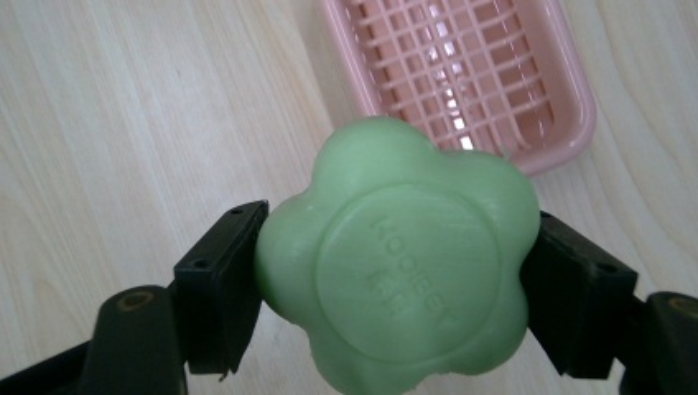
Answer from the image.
**Question:** Need depth of the dish at [461, 74] from the camera. (Unit: millimetres)
**Answer:** 155

**Question:** is the surface at [425, 65] nearer to camera compared to the single green flower-shaped soap at [395, 262]
Yes or no?
**Answer:** no

**Question:** which one is more distant the surface at [466, 278] or the surface at [216, 116]
**Answer:** surface at [216, 116]

